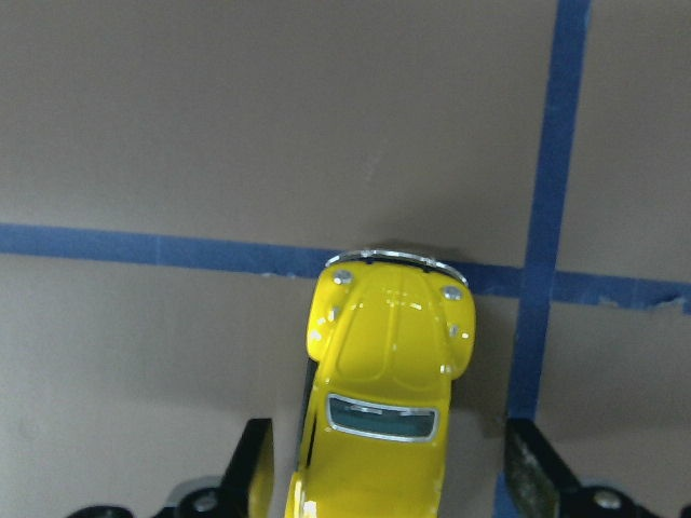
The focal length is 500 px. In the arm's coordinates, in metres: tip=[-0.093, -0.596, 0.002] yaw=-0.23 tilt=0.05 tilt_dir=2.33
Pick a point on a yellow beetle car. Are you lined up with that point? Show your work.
Yellow beetle car: pixel (392, 313)
Spot straight below the gripper: (387, 440)
Error right in the image ≈ 0.002 m
Error up in the image ≈ 0.046 m
Image right, in the arm's axes = (cos(yaw), sin(yaw)) = (cos(-0.23), sin(-0.23)) = (0.974, -0.228)
Image up, in the arm's axes = (-sin(yaw), cos(yaw)) = (0.228, 0.974)
Move = error right × image right + error up × image up = 0.002 × (0.974, -0.228) + 0.046 × (0.228, 0.974) = (0.012, 0.044) m
New position = tip + move = (-0.093, -0.596) + (0.012, 0.044) = (-0.081, -0.552) m
Distance to move = √(0.012² + 0.044²) = 0.046 m
Lined up (within 0.02 m)? 0.046 ≥ 0.02, so no
